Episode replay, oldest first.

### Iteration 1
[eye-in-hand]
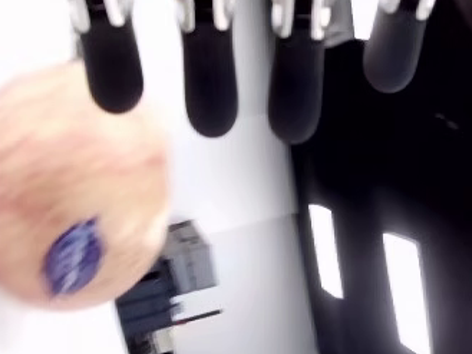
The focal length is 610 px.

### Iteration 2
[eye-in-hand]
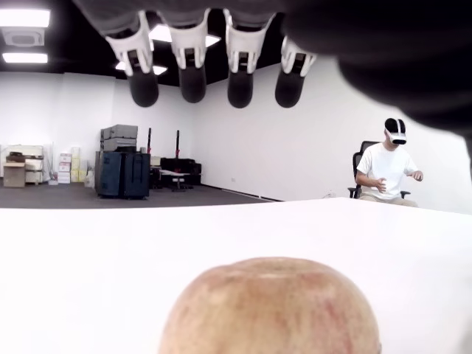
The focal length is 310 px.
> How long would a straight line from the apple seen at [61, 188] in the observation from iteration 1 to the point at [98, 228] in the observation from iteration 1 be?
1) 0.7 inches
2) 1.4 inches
1)
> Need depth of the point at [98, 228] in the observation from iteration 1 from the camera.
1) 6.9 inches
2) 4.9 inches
1)
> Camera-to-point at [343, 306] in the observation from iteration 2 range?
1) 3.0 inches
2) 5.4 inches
1)
